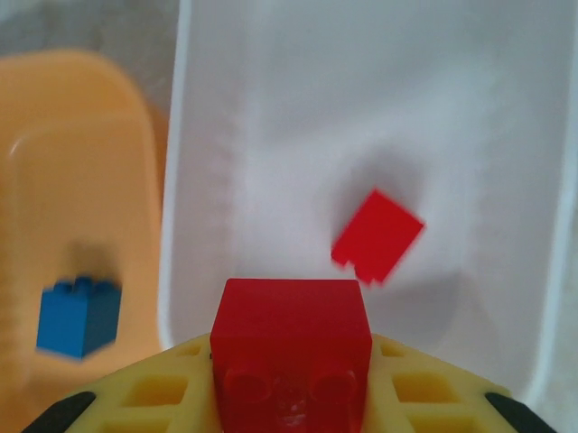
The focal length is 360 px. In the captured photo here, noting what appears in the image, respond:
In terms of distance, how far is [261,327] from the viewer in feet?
0.221

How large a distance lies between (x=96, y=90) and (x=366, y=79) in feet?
0.500

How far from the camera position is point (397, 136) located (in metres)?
0.204

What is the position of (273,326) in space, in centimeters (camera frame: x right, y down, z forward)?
(-0.3, 2.0, 6.8)

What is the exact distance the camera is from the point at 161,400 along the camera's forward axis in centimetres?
6.5

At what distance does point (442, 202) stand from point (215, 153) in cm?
13.0

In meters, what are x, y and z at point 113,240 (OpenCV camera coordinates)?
(-0.118, 0.013, 0.237)

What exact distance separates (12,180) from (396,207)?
252 millimetres

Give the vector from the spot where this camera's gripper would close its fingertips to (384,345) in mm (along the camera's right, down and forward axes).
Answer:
(21, -7, -12)

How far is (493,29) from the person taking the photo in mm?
181

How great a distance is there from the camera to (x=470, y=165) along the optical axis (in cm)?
19.6

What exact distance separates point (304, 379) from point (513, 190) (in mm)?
148

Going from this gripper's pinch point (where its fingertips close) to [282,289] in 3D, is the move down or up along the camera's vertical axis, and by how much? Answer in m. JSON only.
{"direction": "up", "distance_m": 0.020}

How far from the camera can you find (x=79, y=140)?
236 millimetres

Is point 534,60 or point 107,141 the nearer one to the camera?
point 534,60

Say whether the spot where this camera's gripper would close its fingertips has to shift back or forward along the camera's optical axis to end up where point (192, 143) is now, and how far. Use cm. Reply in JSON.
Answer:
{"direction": "forward", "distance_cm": 7.3}

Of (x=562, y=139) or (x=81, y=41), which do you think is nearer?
(x=562, y=139)

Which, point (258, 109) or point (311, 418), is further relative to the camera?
point (258, 109)

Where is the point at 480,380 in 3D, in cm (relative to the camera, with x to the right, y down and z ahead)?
(3.6, 3.0, 6.6)

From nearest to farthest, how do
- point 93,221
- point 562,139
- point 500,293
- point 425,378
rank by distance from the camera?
point 425,378
point 562,139
point 500,293
point 93,221

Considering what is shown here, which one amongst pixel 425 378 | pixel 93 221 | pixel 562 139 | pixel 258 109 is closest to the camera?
pixel 425 378

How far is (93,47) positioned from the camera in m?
0.241

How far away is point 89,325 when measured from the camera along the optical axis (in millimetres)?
211

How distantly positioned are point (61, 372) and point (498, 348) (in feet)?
0.905

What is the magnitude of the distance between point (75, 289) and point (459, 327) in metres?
0.227

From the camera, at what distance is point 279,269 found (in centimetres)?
21.8

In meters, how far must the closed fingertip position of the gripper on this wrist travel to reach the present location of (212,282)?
0.105
